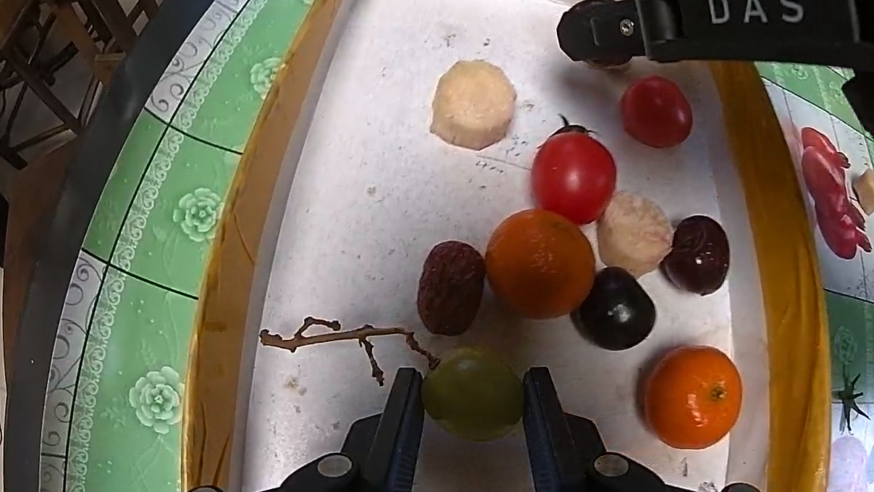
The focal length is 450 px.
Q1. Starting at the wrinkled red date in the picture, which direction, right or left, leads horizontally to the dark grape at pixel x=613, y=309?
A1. Right

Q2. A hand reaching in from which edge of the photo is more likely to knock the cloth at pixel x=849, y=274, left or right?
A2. Right

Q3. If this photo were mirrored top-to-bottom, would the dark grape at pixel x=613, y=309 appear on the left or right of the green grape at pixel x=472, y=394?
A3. Right

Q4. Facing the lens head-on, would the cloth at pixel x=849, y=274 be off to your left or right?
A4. Left

